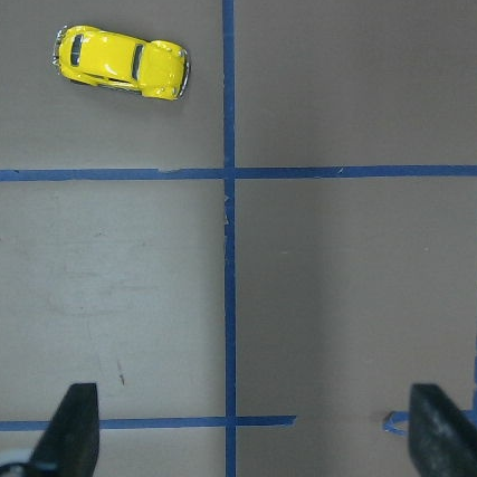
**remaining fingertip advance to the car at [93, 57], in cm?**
29.2 cm

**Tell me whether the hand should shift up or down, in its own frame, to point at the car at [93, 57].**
up

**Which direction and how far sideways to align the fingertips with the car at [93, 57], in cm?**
left 11.1 cm

